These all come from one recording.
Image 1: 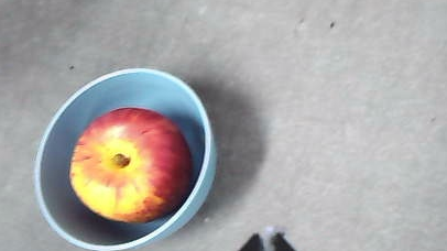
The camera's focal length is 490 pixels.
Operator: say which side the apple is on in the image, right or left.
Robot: Left.
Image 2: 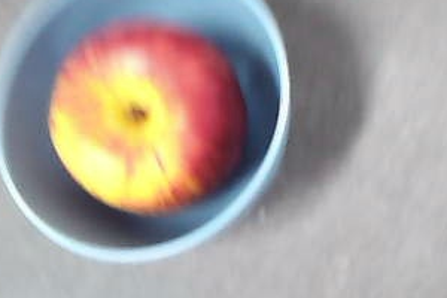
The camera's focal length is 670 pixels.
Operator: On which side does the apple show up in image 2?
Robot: Left.
